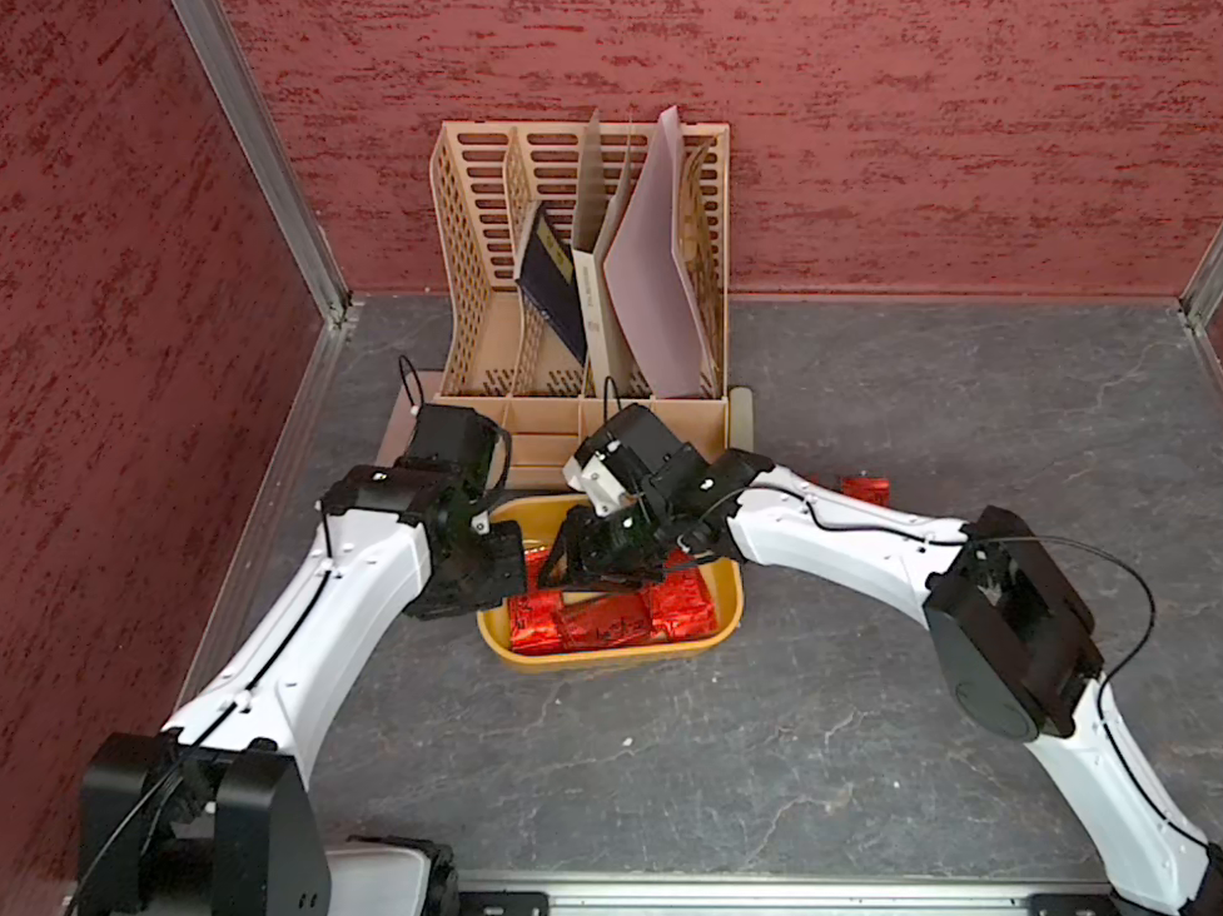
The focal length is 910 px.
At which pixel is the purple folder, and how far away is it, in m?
(650, 270), 0.965 m
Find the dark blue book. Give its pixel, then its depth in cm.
(547, 272), 101.5 cm
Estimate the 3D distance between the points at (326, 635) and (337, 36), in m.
0.732
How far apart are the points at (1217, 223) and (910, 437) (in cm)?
50.4
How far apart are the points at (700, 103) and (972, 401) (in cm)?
48.8
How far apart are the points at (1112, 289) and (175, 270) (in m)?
1.154
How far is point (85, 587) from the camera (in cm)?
79.2
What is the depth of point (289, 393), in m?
1.189
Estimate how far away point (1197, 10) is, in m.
0.952
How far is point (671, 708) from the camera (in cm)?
88.4
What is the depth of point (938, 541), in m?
0.592
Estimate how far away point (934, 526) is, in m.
0.603
